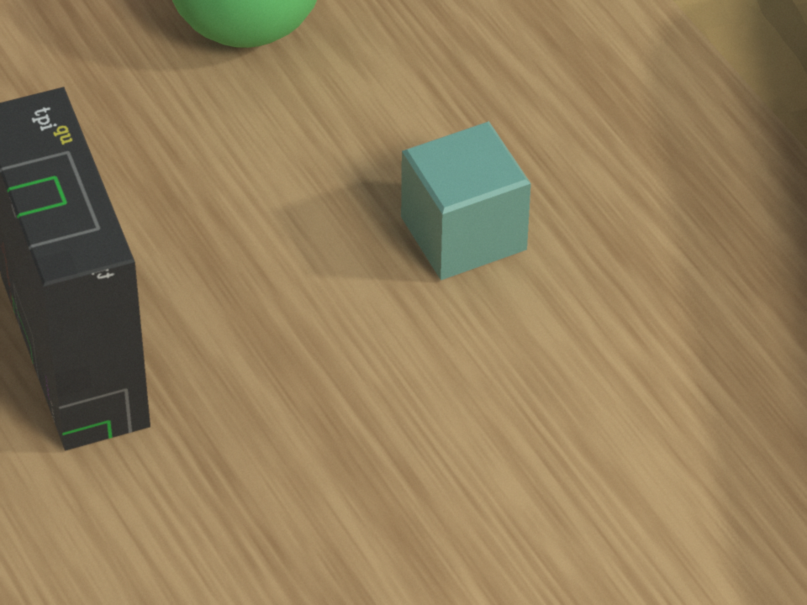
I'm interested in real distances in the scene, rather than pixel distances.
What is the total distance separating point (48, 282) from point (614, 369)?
0.198m

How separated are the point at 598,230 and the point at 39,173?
205 millimetres

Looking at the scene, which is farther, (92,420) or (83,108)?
(83,108)

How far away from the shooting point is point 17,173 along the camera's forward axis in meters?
0.936

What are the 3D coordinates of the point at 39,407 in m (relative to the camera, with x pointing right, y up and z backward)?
(-0.119, -0.034, -0.982)

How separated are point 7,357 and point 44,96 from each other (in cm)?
9.4

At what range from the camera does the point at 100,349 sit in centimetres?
93.9

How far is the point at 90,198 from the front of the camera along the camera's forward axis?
929 millimetres

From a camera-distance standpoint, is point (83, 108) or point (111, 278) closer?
point (111, 278)

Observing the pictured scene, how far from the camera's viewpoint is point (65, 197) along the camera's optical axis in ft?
3.049

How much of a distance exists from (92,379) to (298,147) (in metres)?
0.148

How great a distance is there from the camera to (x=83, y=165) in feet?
3.078

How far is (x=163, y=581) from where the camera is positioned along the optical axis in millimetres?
938

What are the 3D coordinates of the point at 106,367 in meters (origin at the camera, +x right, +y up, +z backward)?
(-0.093, -0.020, -0.946)

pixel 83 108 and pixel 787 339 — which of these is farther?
pixel 83 108

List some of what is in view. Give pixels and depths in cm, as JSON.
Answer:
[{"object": "box", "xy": [69, 273], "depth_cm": 90.9}]

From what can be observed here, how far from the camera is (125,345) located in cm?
94.1

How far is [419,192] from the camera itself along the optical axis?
1.006m
